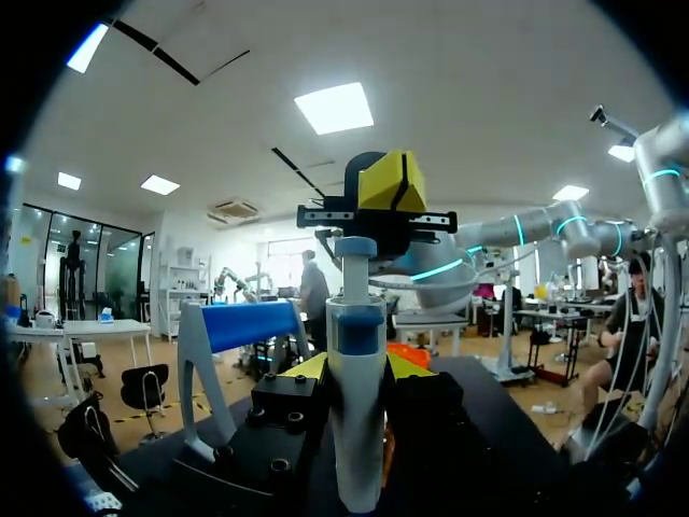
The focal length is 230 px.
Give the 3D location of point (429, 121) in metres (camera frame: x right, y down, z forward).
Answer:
(0.730, -1.484, 1.853)

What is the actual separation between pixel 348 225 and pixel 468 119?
2.397 metres

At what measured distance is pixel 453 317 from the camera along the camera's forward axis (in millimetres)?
2252

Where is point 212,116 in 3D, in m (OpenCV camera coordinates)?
(-1.386, -1.480, 1.514)

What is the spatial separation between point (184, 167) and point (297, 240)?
4.169 metres

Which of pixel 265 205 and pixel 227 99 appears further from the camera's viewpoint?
pixel 265 205

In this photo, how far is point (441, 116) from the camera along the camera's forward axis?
5.785ft

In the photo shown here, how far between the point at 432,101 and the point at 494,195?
256.2 cm

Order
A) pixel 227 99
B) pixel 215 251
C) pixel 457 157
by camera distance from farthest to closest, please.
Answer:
pixel 215 251
pixel 457 157
pixel 227 99

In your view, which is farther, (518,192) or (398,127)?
(518,192)

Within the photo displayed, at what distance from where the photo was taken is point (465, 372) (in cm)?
67.7

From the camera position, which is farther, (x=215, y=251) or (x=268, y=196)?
(x=215, y=251)

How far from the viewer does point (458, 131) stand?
76.99 inches

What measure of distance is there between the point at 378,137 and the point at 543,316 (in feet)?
8.650

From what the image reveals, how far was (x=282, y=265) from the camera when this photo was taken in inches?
248.03

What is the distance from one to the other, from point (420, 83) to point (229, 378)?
3504mm

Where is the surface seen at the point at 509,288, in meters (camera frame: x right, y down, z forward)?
(1.765, 0.211, 2.197)

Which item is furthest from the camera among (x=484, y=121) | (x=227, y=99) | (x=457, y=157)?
(x=457, y=157)

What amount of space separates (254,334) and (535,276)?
6.650m

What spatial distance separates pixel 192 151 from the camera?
1.944 metres

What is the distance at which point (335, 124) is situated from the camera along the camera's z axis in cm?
188.3

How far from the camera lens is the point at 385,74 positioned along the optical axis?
1.311 meters

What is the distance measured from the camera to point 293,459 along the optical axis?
0.047m
